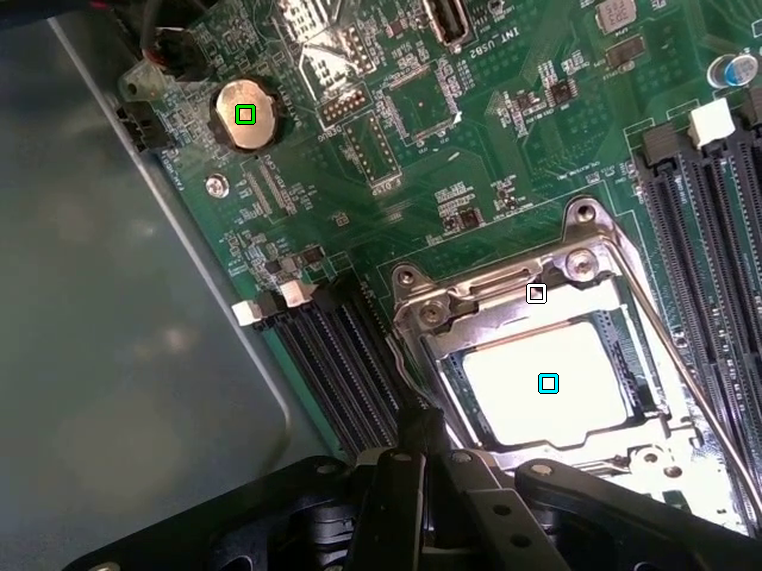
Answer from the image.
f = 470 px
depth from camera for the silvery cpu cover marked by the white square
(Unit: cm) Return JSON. {"answer_cm": 13.5}
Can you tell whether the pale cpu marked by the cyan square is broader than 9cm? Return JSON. {"answer": false}
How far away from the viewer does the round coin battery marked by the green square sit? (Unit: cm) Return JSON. {"answer_cm": 13.8}
